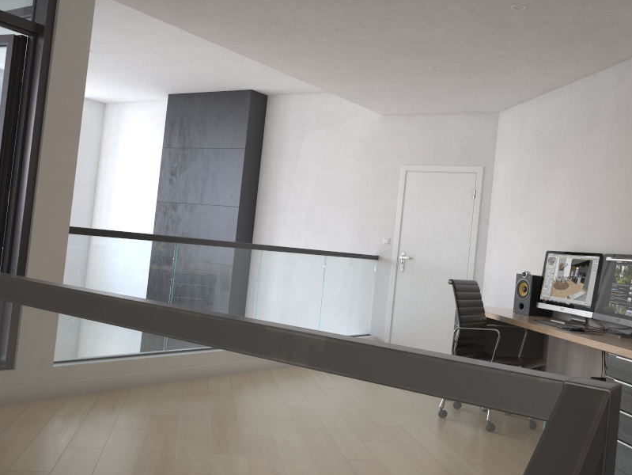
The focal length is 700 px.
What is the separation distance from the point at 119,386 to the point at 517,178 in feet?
19.2

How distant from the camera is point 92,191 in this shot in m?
10.9

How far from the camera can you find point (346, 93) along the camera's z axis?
23.2 ft

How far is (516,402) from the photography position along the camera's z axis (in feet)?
2.73

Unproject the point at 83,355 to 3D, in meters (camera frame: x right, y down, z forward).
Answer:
(-0.44, 0.22, 1.34)

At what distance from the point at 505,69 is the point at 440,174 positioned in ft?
6.78

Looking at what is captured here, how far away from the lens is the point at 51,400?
139 cm

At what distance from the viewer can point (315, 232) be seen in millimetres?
8430

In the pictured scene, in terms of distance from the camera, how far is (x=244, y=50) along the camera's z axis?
19.2 ft

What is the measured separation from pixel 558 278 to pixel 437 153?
258 centimetres

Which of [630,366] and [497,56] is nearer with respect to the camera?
[630,366]

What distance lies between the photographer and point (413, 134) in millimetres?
7744

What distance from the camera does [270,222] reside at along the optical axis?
29.0ft

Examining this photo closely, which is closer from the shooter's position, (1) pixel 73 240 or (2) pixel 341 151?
(1) pixel 73 240

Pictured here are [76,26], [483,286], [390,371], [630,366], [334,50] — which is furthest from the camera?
[483,286]

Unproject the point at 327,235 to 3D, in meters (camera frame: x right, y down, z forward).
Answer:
(0.14, -0.02, 8.32)

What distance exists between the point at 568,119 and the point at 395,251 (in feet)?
8.58

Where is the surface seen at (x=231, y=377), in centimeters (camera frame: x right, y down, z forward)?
(-13, 22, 112)

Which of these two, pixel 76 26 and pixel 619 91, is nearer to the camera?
pixel 76 26

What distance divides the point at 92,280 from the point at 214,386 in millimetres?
3947

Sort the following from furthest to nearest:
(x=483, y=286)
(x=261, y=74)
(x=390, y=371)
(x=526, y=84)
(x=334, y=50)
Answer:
(x=261, y=74) > (x=483, y=286) > (x=526, y=84) > (x=334, y=50) > (x=390, y=371)

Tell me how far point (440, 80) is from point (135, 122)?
5753mm

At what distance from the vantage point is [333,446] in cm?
100
